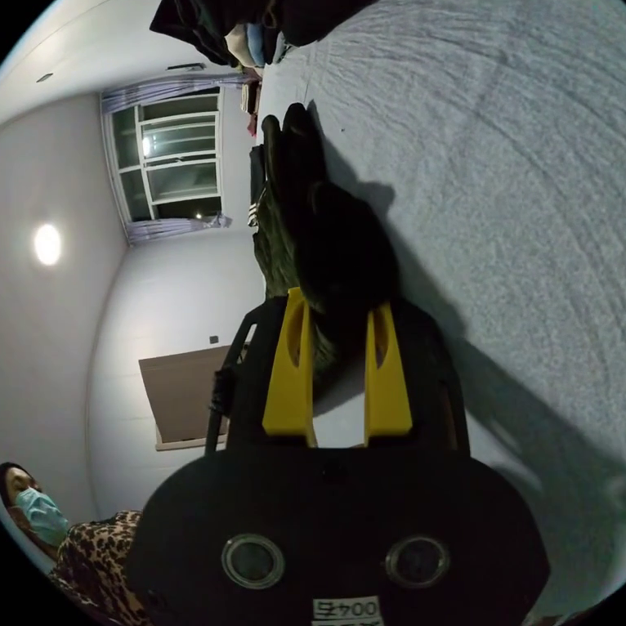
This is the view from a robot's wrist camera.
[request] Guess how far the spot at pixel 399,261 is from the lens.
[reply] 13.4cm from the camera.
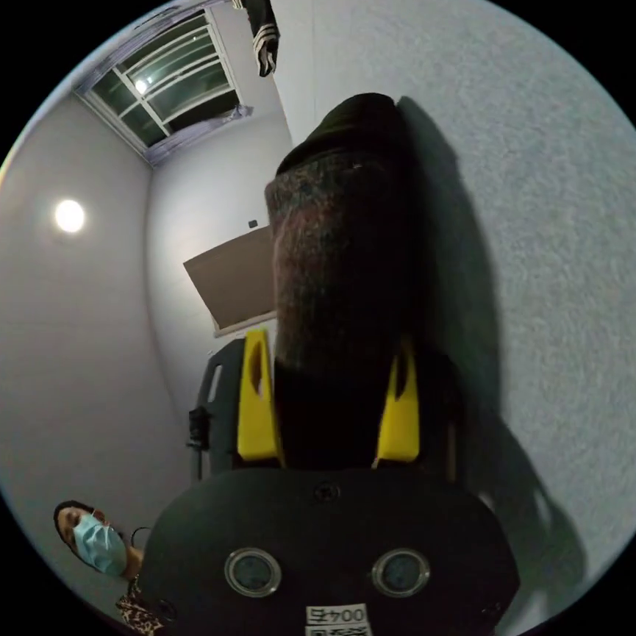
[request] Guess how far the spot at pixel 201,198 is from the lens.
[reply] 251.1cm from the camera.
